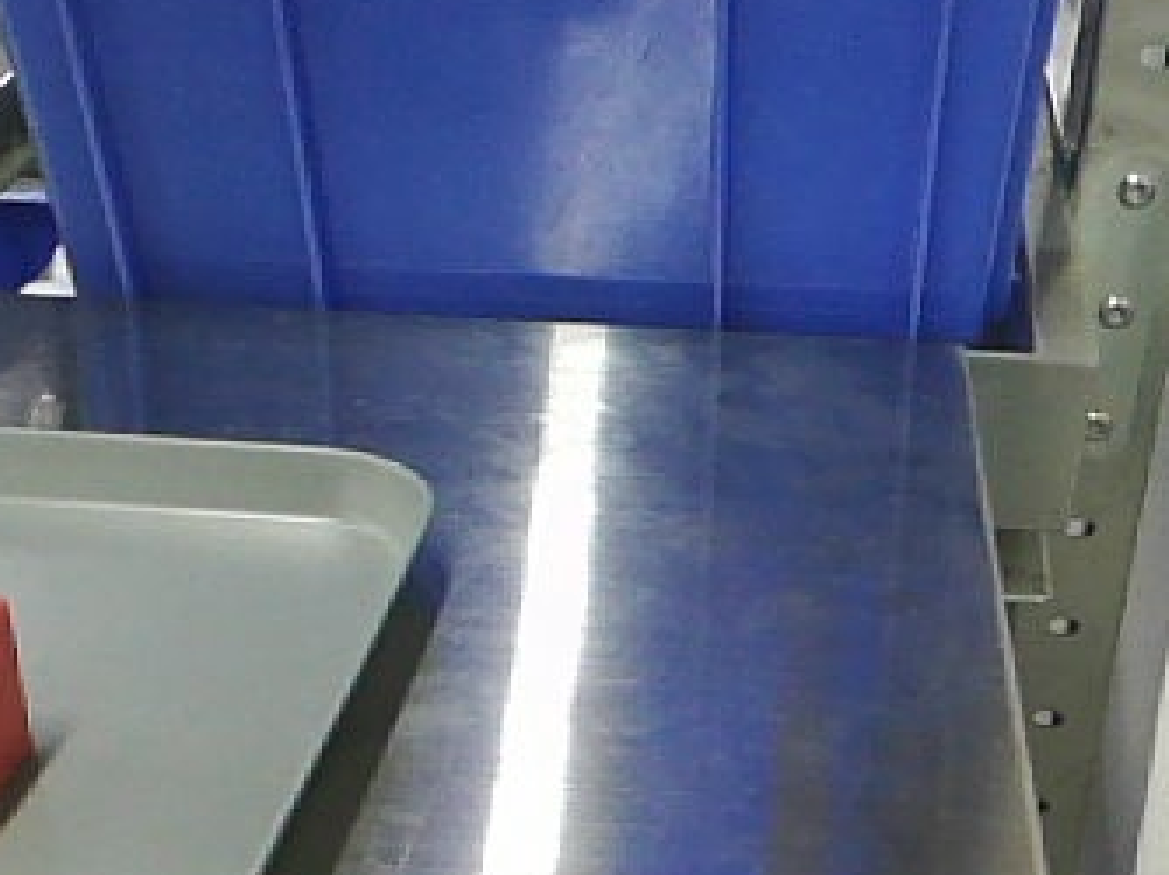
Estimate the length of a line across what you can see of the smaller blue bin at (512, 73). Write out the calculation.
Actual size ≈ 32.2 cm
Edges: (22, 73), (1037, 73)
Size in pixels = 1037 − 22 = 1015 px
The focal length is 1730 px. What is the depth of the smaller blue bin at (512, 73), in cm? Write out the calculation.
Distance from the camera = focal length × actual size ÷ size in pixels = 1730 × 32.2 ÷ 1015 = 54.9 cm
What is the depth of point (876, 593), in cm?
42.4
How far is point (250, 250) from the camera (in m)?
0.593
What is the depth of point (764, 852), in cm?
33.6
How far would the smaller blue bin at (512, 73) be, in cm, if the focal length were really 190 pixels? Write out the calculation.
Distance from the camera = focal length × actual size ÷ size in pixels = 190 × 32.2 ÷ 1015 = 6.0 cm
